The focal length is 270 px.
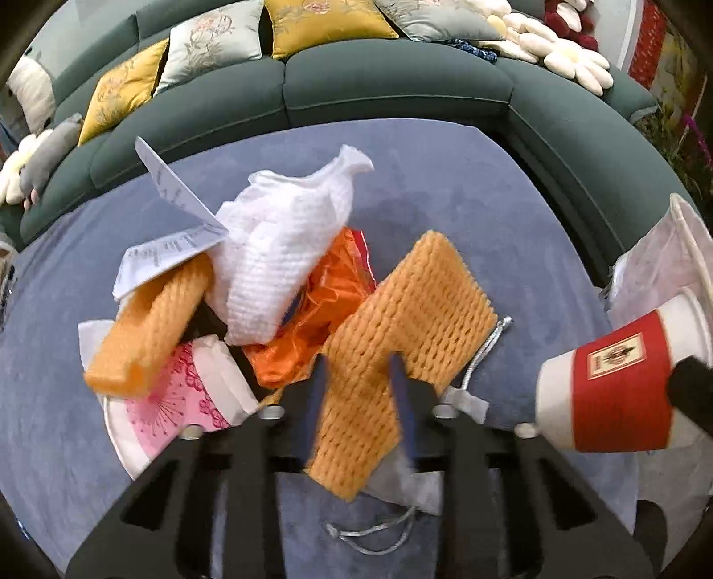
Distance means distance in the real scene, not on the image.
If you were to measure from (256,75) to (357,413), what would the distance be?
851 millimetres

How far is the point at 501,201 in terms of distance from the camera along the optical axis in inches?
8.31

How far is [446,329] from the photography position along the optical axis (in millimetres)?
132

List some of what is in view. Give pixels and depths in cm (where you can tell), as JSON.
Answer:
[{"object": "orange foam net sleeve", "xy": [401, 338]}, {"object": "blue table", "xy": [445, 177], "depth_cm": 22.6}]

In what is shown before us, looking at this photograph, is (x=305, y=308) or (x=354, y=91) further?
(x=354, y=91)

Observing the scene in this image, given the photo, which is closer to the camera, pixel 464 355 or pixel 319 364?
pixel 319 364

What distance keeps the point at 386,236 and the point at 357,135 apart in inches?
5.83

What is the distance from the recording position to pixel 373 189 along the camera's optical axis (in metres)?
0.22

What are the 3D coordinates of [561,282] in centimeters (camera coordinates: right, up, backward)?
(15.9, 0.5, -17.0)

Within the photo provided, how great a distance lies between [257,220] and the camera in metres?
0.13

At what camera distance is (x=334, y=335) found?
0.12 m

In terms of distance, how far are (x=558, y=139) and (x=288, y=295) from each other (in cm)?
75.0

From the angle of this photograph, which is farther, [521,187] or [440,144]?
[440,144]

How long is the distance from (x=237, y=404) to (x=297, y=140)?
0.26 metres

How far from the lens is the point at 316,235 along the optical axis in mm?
117

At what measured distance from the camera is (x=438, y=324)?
13.0cm

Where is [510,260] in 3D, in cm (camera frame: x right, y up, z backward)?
(11.3, 2.1, -18.1)

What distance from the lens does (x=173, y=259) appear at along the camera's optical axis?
0.12m
